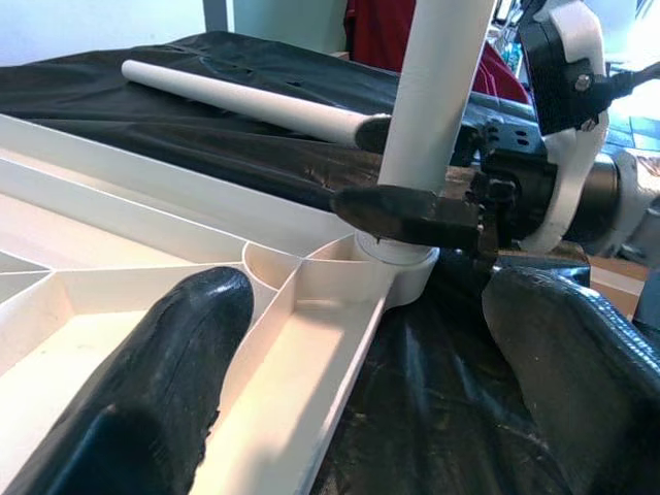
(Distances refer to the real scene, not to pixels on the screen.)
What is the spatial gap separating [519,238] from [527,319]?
146mm

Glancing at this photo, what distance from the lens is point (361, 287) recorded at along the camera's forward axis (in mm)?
239

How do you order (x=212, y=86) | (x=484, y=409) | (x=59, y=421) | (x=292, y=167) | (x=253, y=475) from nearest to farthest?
1. (x=59, y=421)
2. (x=253, y=475)
3. (x=484, y=409)
4. (x=292, y=167)
5. (x=212, y=86)

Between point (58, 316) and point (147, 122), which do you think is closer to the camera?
point (58, 316)

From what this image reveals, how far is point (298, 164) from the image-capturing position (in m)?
0.35

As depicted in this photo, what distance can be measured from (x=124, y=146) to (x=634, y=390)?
36.3 centimetres

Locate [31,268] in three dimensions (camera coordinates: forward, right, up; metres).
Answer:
(0.195, -0.140, -0.010)

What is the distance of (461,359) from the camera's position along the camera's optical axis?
0.734ft

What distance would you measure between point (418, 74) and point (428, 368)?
0.475ft

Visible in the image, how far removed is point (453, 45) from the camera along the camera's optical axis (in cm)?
18.6

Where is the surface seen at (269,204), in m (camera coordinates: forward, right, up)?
(0.271, -0.041, 0.027)

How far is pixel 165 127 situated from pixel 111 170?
3.37 inches

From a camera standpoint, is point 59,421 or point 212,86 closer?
point 59,421

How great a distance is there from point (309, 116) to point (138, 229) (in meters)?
0.22

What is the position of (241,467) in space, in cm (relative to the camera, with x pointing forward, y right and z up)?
(16.1, -3.5, -8.4)

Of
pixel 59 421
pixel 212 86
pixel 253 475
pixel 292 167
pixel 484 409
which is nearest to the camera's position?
pixel 59 421

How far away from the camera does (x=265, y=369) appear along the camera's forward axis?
0.20 m

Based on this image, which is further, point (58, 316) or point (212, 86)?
point (212, 86)

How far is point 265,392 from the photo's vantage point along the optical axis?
0.616ft

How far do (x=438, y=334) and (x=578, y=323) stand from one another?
0.17m

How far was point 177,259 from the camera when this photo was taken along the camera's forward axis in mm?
245

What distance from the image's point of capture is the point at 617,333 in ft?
0.21

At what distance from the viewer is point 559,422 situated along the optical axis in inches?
2.89
